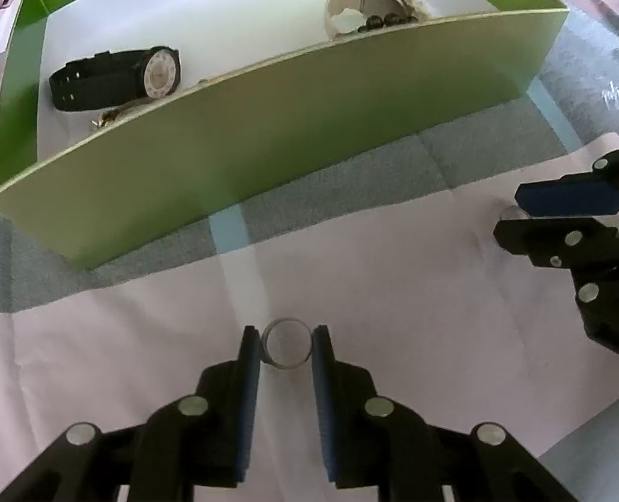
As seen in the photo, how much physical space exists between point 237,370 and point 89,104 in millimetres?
158

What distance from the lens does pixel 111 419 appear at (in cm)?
12.8

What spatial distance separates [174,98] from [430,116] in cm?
12.9

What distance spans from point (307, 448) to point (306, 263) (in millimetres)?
76

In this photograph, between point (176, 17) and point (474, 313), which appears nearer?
point (474, 313)

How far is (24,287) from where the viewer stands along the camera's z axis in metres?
0.15

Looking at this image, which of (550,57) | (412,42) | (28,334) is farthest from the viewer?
(550,57)

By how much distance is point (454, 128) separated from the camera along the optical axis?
0.604 ft

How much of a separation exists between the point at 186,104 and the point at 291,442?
0.12 meters

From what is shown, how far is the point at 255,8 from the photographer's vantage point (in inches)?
8.76

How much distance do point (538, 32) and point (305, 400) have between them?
0.21 meters

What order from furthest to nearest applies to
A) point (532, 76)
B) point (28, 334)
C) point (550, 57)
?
point (550, 57)
point (532, 76)
point (28, 334)

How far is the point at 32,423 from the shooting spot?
0.12m

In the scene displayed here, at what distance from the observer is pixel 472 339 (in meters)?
0.14

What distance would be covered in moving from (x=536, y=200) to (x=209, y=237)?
0.498 ft

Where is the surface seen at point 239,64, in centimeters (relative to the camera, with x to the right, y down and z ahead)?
(-4.0, -11.2, 19.8)

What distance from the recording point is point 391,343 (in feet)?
0.47

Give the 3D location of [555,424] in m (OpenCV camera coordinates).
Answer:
(0.114, 0.079, 0.128)

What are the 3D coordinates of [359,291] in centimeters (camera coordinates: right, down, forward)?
(2.1, 1.7, 15.1)

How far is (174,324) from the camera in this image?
144mm

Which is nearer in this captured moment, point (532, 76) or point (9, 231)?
point (9, 231)

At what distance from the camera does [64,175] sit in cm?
9.7

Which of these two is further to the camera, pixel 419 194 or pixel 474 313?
pixel 419 194
